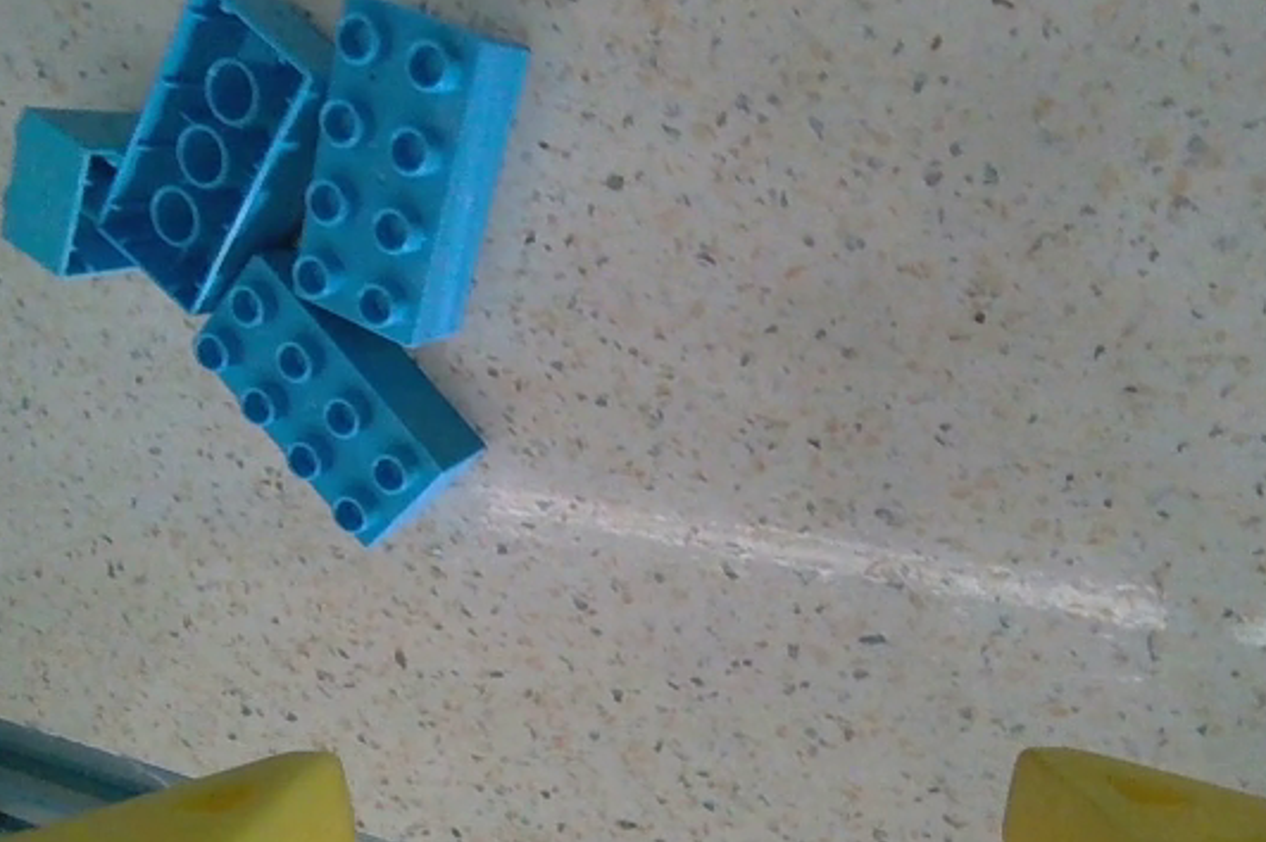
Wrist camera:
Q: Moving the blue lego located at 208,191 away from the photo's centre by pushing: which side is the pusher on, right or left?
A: right
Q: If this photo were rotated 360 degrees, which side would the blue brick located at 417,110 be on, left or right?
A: left
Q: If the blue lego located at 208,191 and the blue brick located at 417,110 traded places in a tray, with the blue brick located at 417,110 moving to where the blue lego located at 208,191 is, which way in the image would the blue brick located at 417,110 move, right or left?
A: left
